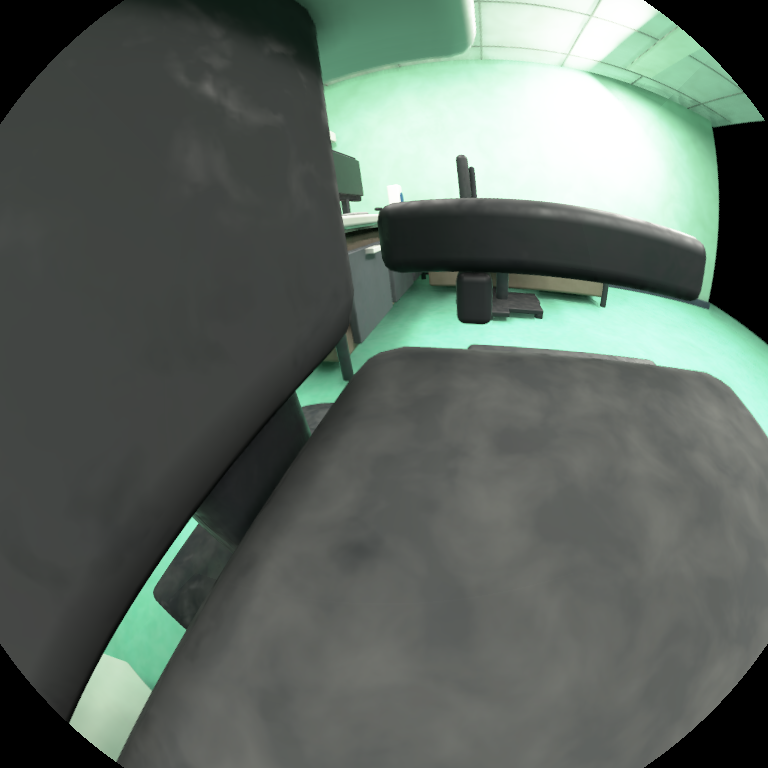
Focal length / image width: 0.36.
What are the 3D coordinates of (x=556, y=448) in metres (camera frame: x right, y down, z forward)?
(0.101, 0.038, 0.139)

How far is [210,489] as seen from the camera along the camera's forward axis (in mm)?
122

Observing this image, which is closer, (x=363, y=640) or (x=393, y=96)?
(x=363, y=640)

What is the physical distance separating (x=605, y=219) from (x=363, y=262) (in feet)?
4.27

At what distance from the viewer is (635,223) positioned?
0.16 metres

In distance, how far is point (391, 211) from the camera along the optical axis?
0.24 m

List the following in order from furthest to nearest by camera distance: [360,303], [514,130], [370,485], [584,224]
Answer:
[514,130] → [360,303] → [584,224] → [370,485]

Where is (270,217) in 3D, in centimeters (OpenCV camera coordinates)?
(-6.1, -8.9, 12.2)

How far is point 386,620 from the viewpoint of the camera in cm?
8.0

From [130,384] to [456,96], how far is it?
3.96 metres

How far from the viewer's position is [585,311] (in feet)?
6.20

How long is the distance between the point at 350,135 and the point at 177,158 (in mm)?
3977

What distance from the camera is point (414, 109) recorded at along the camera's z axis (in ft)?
7.13

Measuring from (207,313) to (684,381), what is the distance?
0.37 m

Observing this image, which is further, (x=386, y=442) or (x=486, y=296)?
(x=486, y=296)

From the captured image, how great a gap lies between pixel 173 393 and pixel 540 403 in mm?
209

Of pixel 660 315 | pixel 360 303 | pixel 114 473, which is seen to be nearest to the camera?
pixel 114 473

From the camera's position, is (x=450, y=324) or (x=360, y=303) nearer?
(x=360, y=303)

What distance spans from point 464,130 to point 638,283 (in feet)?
11.61

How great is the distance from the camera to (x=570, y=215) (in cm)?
18.8

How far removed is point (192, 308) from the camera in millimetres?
89

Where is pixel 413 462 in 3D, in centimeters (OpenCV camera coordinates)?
(1.6, 4.3, 15.0)

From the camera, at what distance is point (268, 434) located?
0.736 ft
